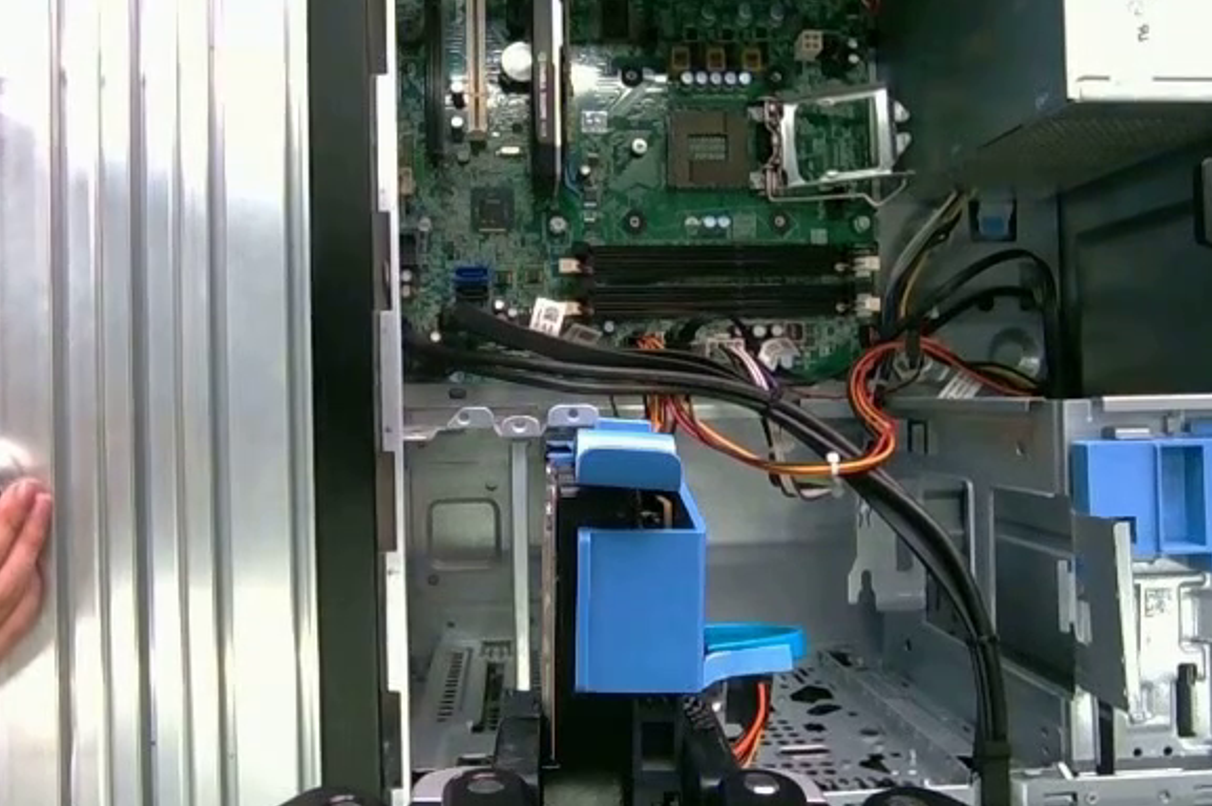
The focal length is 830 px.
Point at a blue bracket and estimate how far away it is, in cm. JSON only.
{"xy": [1173, 485], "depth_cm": 27.8}
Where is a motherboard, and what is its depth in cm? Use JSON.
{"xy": [650, 135], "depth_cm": 42.2}
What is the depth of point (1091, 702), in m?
0.283
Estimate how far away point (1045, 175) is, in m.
0.386
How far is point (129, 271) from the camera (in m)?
0.423
